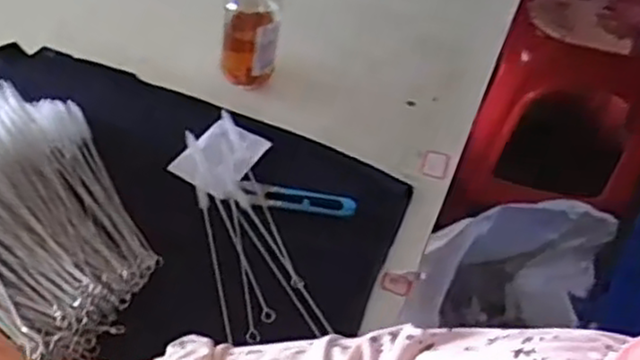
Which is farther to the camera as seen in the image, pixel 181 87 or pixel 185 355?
pixel 181 87

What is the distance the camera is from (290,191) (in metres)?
0.675

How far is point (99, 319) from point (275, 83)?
345mm

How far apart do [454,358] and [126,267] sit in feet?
0.960

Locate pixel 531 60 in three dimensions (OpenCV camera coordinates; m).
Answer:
(0.326, -0.189, 1.261)

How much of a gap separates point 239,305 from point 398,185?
0.198m

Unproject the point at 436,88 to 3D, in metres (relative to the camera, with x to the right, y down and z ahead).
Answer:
(0.118, -0.096, 0.813)

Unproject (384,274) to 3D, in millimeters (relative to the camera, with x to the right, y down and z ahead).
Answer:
(50, 81, 632)

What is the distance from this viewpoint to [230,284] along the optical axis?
60.1 cm

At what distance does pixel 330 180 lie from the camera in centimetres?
68.3

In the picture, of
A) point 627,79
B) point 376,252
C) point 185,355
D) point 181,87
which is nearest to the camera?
point 185,355

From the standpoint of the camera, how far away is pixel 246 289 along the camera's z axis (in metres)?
0.601

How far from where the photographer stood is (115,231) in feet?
1.978

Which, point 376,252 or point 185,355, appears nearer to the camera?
point 185,355

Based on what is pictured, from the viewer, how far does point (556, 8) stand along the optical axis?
128.0cm

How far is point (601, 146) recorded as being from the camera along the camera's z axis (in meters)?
1.351

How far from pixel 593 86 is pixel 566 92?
40 mm

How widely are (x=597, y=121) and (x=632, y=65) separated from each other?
0.335 feet

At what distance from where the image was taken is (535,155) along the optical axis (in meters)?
1.355

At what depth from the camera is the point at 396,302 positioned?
0.629 m

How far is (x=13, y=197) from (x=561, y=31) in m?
0.961

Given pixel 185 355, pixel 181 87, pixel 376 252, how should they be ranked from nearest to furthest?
pixel 185 355
pixel 376 252
pixel 181 87
